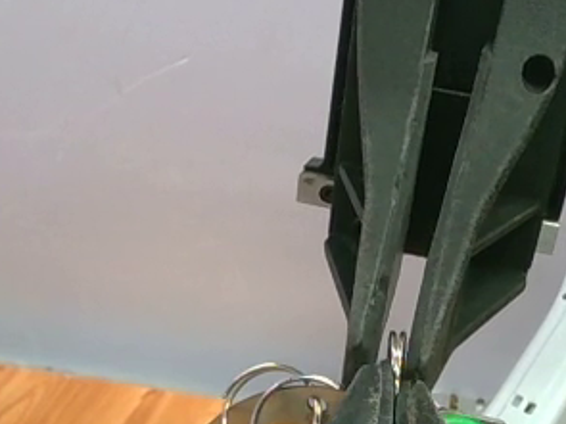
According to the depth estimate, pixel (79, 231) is 823 mm from the camera.
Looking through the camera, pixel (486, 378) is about 787 mm away.
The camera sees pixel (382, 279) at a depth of 155 mm.
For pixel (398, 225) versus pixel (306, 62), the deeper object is pixel (306, 62).
